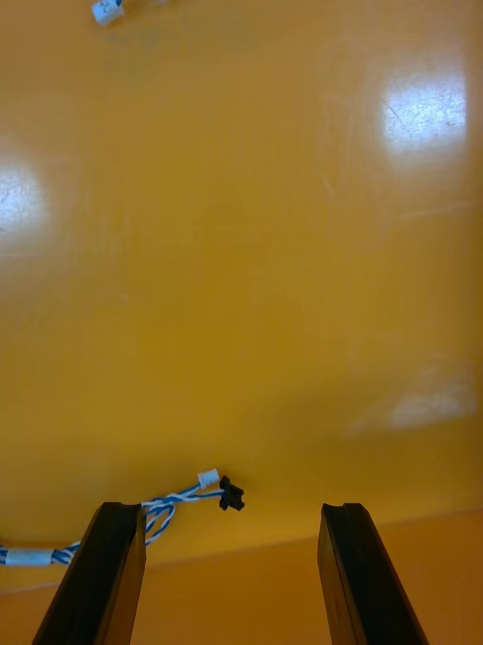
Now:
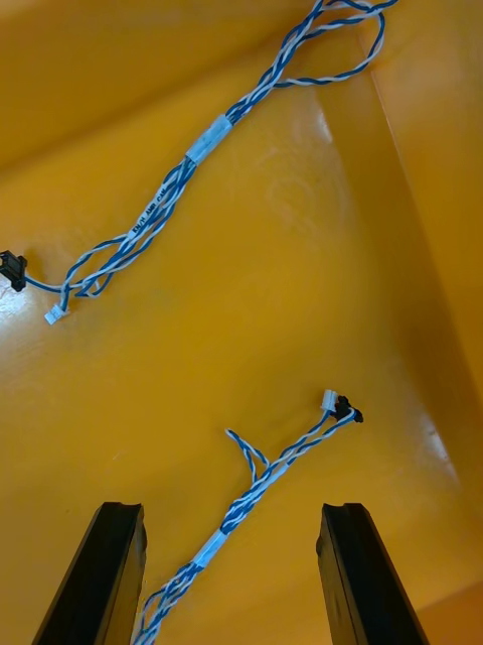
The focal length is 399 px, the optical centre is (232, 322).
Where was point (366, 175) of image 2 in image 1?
out of view
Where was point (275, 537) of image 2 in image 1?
[282, 390]
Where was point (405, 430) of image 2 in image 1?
[464, 302]
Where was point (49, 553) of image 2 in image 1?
[23, 336]
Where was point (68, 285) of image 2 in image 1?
out of view
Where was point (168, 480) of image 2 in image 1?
[181, 282]
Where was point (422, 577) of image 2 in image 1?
[428, 486]
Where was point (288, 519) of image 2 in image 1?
[303, 372]
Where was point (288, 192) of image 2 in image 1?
out of view
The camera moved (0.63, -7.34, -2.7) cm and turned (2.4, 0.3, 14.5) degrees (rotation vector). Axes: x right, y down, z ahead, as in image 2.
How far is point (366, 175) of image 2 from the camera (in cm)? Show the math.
In image 1: out of view, so can't triangulate
Depth ~ 15.7 cm
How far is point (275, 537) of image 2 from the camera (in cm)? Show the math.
In image 1: (282, 390)
Lens distortion: small
With the camera's turn undone = (282, 390) rotated by (-2.4, -0.3, -14.5) degrees = (298, 393)
Disparity in y = 393 - 537 = -144 px
Pixels from centre = 393 - 322 = 71 px
Depth = (focal length * move down - pixels from centre * move ahead) / disparity = (399 * (-7.34) - 71 * (-2.7)) / (-144) = (-2928.66 - (-191.7)) / (-144) = -2736.96 / (-144) = 19.0 cm
